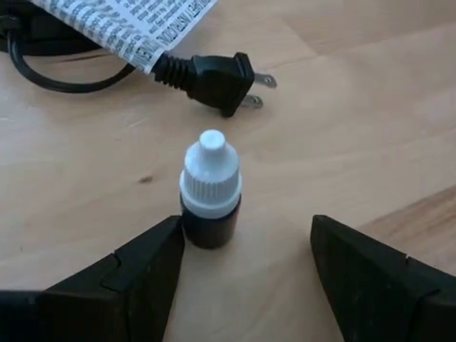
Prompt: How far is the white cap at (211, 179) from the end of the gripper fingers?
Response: 1.5 inches.

